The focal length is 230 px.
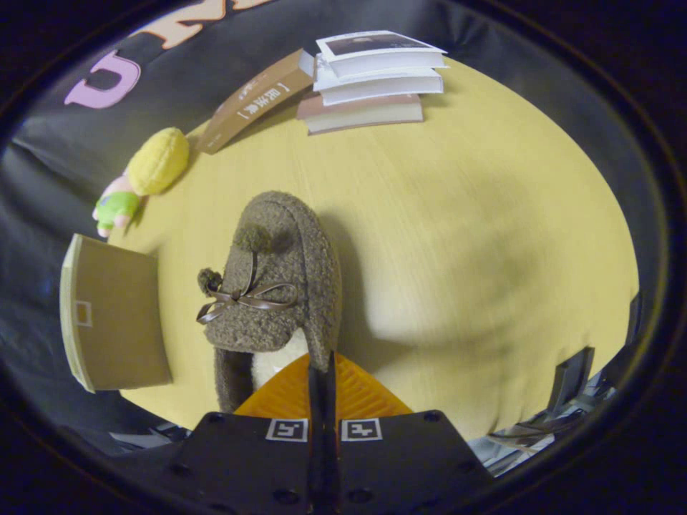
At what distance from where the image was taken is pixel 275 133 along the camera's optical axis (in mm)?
324

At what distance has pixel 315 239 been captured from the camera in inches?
5.90

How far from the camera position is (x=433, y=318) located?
0.189 m

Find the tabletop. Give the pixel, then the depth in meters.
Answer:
(470, 237), 0.201 meters

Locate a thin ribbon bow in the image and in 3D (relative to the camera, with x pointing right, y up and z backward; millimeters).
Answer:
(242, 298), at (-61, -28, -132)

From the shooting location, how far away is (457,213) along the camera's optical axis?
211 millimetres

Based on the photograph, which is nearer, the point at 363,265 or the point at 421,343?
the point at 421,343

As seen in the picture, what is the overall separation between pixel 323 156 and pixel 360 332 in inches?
9.61

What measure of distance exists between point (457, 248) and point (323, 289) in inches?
5.44

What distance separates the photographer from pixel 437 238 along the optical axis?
0.210 metres

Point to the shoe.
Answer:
[273,300]

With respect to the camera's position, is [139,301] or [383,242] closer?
[383,242]

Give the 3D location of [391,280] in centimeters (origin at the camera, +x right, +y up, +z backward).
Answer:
(4.4, -2.3, -21.2)

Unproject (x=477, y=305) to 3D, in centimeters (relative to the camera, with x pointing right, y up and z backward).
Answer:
(12.0, -4.7, -18.1)

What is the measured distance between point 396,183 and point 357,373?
212 mm

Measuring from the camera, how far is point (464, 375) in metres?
0.161

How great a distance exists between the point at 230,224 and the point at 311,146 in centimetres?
16.8

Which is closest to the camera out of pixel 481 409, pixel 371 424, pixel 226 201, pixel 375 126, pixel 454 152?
pixel 371 424

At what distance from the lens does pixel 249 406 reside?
7.6 centimetres

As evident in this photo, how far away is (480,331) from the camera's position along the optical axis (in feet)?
0.564
